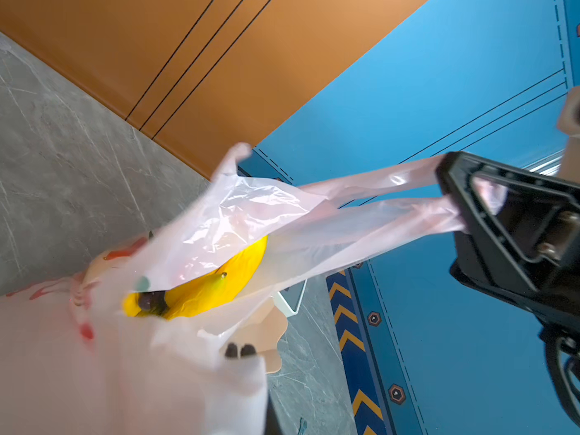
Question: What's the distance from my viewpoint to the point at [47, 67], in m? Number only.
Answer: 0.461

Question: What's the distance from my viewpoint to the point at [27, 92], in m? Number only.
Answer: 0.409

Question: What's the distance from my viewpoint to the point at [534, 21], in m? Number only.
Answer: 0.584

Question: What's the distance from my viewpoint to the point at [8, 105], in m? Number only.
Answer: 0.376

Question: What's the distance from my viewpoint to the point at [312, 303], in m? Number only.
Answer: 0.894

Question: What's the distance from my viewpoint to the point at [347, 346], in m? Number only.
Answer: 0.970

